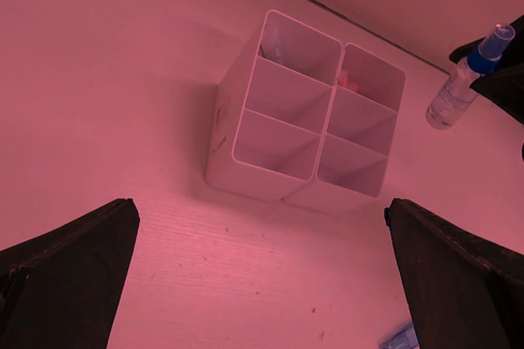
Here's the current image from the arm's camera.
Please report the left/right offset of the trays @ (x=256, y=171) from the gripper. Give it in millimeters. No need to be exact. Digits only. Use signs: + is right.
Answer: -16
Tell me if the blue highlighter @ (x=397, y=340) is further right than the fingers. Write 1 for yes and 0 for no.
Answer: 1
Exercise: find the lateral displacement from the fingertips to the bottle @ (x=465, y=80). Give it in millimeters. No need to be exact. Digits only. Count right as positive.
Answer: +165
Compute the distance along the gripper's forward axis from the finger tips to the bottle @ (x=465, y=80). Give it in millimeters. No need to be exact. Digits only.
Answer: 197
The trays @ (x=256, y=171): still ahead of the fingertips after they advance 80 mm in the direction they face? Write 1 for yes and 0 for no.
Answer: 1
